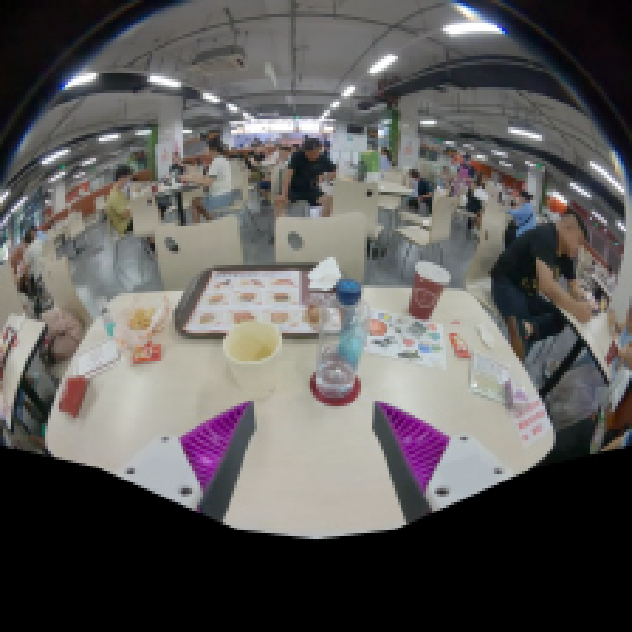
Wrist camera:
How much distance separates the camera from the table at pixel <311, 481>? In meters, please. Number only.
0.289
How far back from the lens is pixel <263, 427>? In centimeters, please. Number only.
35.2
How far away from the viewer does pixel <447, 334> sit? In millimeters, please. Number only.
542
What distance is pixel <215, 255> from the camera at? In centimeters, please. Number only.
83.3
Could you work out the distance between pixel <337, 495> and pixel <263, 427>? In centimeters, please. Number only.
15.5
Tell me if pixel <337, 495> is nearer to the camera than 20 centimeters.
no
